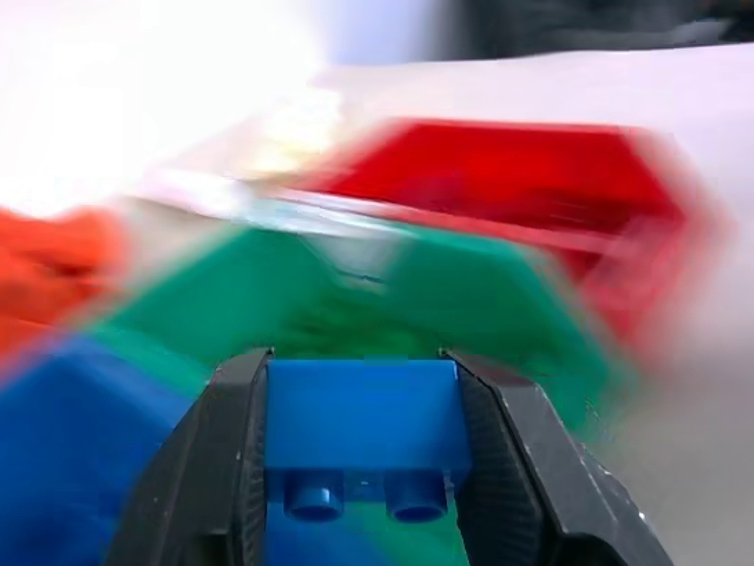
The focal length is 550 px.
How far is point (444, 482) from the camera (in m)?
0.086
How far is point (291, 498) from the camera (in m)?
0.085
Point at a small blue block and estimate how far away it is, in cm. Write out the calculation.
Location: (361, 429)
Edge pixels: (368, 361), (368, 501)
Apparent size = 501 - 361 = 140 px
Actual size: about 2.4 cm
Depth = focal length * actual size / apparent size = 550 * 2.4 / 140 = 9.4 cm
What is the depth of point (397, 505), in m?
0.086
